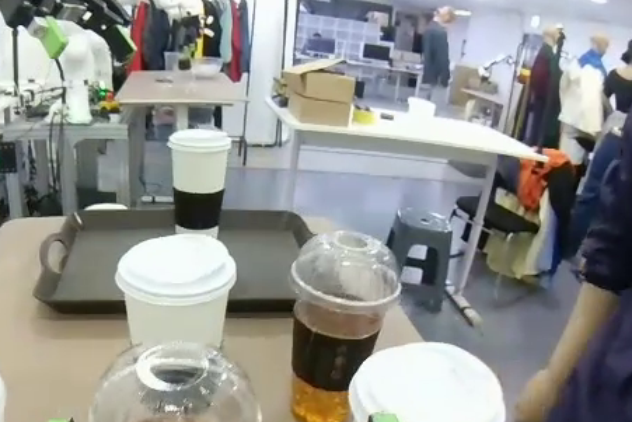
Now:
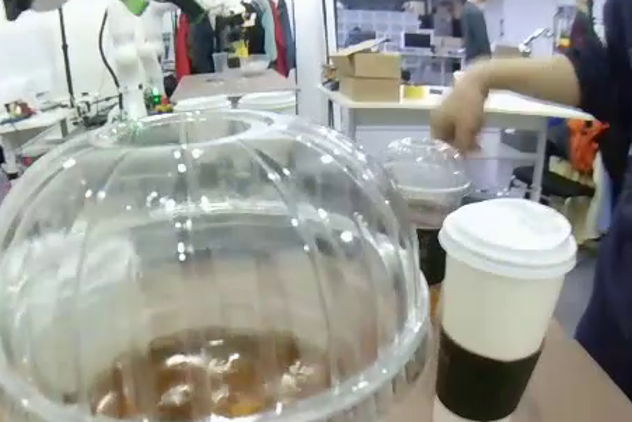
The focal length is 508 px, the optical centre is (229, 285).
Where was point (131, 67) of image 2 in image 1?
[78, 61]
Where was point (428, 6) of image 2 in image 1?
[392, 18]
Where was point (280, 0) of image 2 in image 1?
[242, 1]
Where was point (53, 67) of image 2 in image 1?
[1, 55]
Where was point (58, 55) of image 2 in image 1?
[7, 42]
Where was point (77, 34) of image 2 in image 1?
hidden
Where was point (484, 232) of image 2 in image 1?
[401, 402]
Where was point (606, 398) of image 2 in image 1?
out of view
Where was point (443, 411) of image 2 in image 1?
out of view
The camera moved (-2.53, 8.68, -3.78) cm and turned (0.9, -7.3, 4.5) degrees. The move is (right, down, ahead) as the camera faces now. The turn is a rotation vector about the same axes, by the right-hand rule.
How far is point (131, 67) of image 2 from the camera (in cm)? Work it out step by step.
Same point in image 1: (78, 61)
Lens distortion: too large to triangulate
Estimated depth ≈ 221.9 cm
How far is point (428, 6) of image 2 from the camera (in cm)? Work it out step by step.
Same point in image 1: (392, 18)
Lens distortion: too large to triangulate
Estimated depth ≈ 498.0 cm
